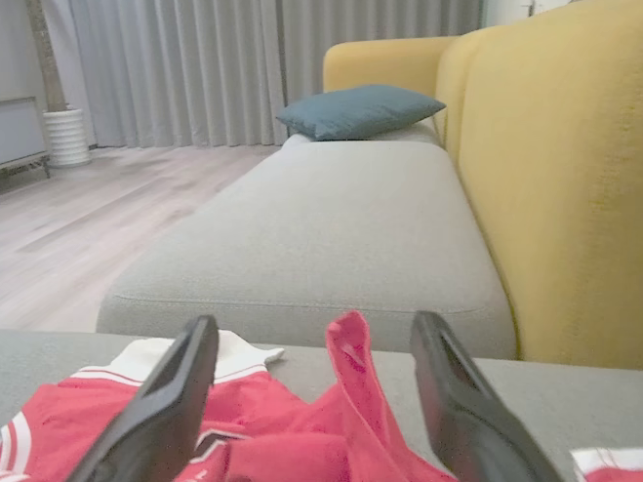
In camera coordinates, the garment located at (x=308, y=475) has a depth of 202 millimetres.
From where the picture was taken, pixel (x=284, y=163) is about 1257 millimetres away.
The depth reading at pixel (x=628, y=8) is 462 millimetres.
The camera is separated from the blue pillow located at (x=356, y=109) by 1668 millimetres.
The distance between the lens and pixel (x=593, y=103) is 458 millimetres.
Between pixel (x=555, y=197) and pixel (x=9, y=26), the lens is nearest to pixel (x=555, y=197).
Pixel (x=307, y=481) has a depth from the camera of 200 millimetres.
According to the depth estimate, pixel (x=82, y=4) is 3733 millimetres from the camera.
